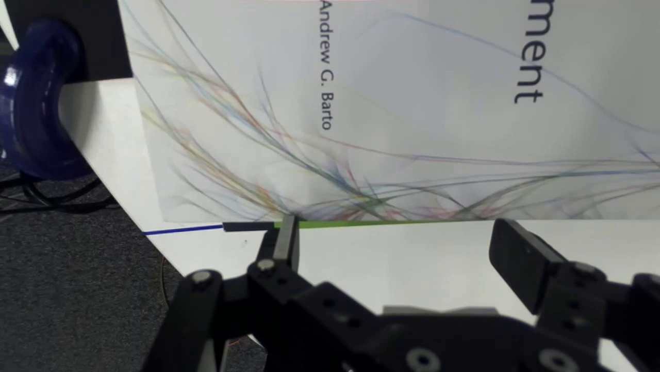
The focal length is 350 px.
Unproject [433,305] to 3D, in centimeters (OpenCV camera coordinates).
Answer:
(8.3, 9.1, 26.8)

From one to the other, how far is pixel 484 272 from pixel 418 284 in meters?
0.048

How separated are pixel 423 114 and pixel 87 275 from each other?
4.413ft

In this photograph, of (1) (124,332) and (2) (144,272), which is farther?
(1) (124,332)

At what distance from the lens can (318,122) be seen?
0.144m

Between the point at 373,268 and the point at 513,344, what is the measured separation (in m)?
0.181

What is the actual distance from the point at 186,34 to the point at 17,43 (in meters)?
0.154

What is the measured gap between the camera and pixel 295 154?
151 millimetres

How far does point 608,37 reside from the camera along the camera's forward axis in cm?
12.9

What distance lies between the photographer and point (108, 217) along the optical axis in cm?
108.1

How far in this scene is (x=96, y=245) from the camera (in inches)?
44.04

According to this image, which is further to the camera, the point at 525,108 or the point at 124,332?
the point at 124,332

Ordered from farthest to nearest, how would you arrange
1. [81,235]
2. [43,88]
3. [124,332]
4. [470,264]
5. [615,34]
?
[124,332]
[81,235]
[470,264]
[43,88]
[615,34]

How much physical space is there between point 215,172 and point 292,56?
0.193 ft

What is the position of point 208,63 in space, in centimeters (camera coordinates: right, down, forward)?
(-4.5, -4.7, 13.5)

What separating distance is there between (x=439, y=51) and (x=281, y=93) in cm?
6.2

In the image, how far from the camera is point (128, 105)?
0.727 feet

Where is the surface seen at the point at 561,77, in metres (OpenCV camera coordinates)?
(0.090, -0.041, 0.134)

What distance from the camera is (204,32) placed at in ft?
0.429

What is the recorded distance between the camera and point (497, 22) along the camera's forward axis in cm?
12.8

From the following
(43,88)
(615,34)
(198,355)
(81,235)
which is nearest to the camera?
(198,355)

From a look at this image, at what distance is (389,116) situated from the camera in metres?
0.143

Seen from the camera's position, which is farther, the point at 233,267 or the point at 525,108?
the point at 233,267
